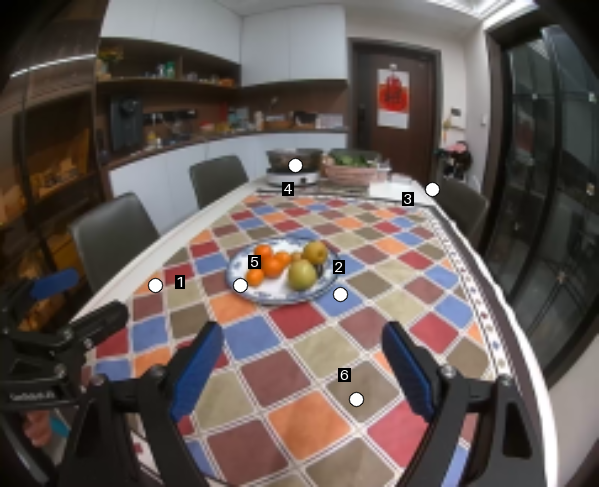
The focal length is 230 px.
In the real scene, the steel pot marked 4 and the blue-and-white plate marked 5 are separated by 69 cm, point to point.
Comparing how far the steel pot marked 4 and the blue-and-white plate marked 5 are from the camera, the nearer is the blue-and-white plate.
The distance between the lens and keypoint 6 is 22 cm.
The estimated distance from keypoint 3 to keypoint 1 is 250 cm.
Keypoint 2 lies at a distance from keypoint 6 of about 19 cm.
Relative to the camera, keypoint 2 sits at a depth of 38 cm.
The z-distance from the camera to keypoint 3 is 208 cm.
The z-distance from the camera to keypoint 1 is 40 cm.
